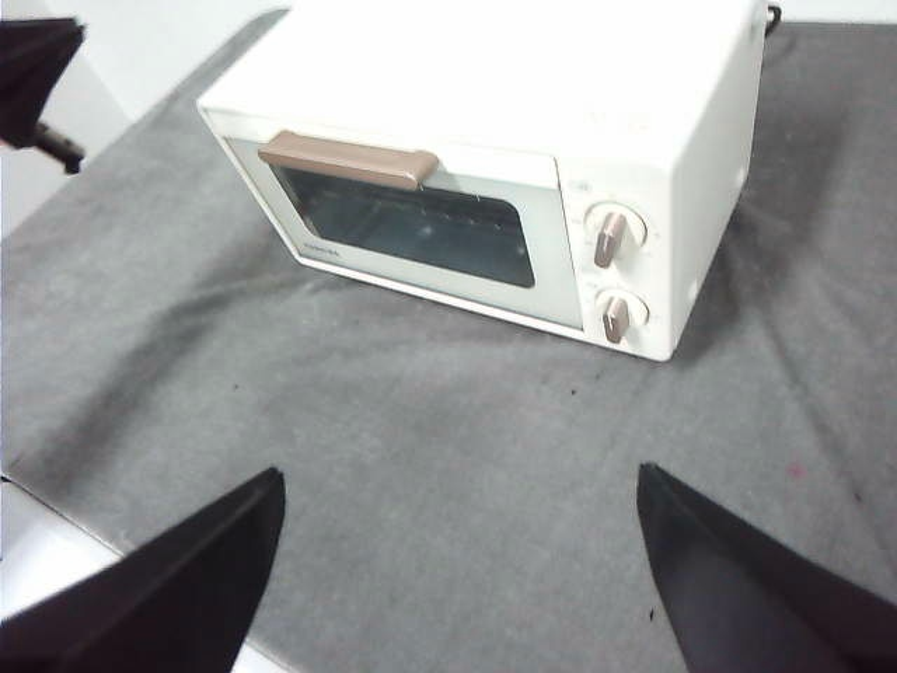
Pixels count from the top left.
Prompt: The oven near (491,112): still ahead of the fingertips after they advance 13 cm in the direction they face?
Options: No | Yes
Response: Yes

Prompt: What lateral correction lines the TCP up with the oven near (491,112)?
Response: right: 1.8 cm

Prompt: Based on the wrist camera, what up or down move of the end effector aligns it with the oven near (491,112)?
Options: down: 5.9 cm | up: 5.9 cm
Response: up: 5.9 cm

